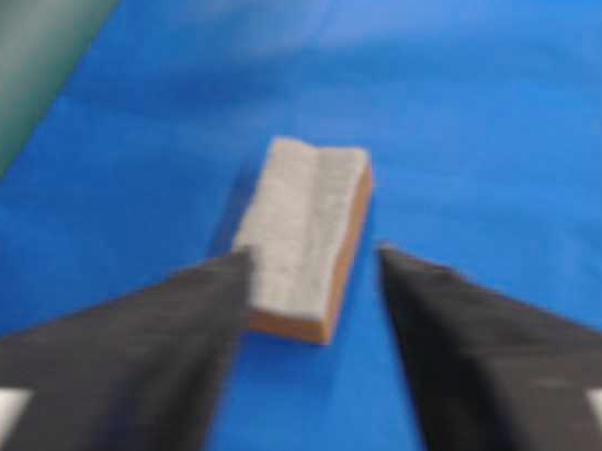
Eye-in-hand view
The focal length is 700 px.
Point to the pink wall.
Not in this picture.

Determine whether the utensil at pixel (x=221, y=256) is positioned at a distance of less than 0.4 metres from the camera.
Not in frame.

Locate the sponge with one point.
(x=303, y=238)

